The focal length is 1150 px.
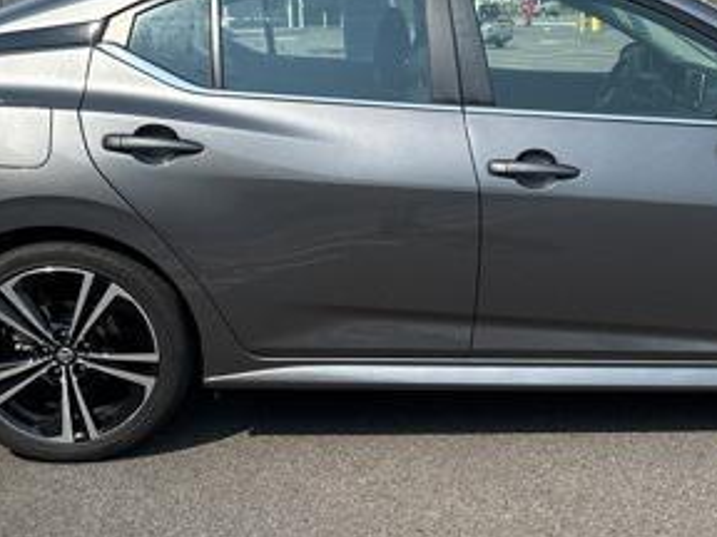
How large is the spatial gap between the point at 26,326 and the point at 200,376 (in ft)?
1.85

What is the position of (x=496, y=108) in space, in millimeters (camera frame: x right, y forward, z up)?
(431, 3554, 499)

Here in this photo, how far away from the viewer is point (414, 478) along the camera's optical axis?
362 cm

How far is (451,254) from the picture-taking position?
3.55 m

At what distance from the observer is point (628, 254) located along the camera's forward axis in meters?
3.53

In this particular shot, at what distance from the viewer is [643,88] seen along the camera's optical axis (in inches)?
143

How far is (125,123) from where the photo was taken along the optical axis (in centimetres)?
358

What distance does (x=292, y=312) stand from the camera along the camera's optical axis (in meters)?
3.65

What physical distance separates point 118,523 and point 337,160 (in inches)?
48.7

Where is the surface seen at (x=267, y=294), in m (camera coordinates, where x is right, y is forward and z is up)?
(-0.28, 3.64, -0.08)

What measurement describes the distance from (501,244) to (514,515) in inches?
32.2

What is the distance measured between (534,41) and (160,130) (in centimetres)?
121

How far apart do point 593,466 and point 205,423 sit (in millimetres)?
1368

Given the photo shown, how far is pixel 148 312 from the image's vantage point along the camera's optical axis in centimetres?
367

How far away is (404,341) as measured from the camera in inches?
144

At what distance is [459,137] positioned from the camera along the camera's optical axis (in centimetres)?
352

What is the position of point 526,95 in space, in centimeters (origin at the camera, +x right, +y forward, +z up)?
(53, 359, 54)

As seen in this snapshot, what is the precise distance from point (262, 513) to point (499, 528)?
2.28 feet
